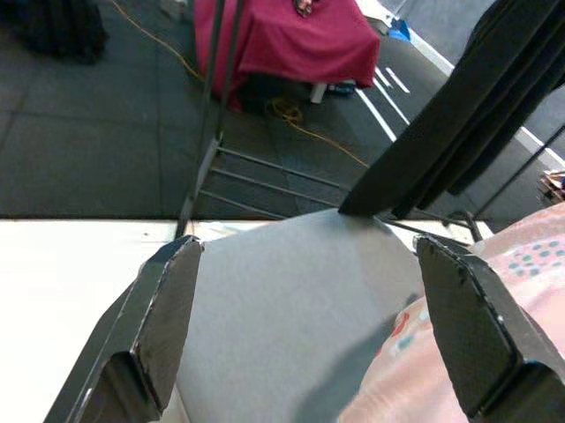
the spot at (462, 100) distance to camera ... 0.589 m
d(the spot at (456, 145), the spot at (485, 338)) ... 0.684 m
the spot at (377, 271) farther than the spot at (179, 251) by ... 0.652 m
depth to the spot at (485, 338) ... 0.075 m
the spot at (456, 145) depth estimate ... 0.680 m
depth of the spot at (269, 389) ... 0.521 m
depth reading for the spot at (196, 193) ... 1.038 m
